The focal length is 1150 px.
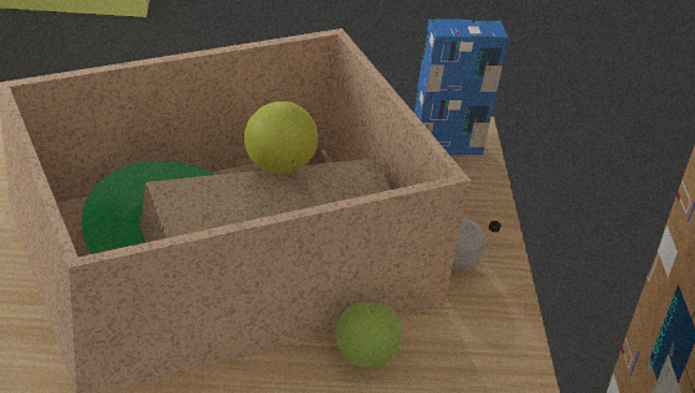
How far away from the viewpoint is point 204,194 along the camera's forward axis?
1166 millimetres

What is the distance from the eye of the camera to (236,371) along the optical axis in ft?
3.710

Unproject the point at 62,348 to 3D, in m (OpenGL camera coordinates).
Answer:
(-0.277, -0.149, -1.105)

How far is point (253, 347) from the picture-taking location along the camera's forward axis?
3.758ft

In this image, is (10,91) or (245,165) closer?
(10,91)

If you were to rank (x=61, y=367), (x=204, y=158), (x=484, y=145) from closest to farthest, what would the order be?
1. (x=61, y=367)
2. (x=204, y=158)
3. (x=484, y=145)

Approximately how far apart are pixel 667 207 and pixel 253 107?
1715 mm

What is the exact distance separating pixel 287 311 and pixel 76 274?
23.6 cm

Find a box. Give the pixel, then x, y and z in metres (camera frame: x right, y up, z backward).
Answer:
(461, 82), at (0.136, 0.137, -1.380)

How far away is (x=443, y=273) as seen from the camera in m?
1.203

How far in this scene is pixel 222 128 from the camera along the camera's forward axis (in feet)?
4.378

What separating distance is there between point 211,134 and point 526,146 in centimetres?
172.3

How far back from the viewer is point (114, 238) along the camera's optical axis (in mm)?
1204

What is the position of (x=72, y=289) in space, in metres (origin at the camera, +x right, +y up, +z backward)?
(-0.240, -0.082, -0.992)

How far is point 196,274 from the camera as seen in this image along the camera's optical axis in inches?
41.22

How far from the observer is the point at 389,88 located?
1.244 m

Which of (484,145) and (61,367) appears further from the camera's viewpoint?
(484,145)

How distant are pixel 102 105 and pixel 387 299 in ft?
1.231
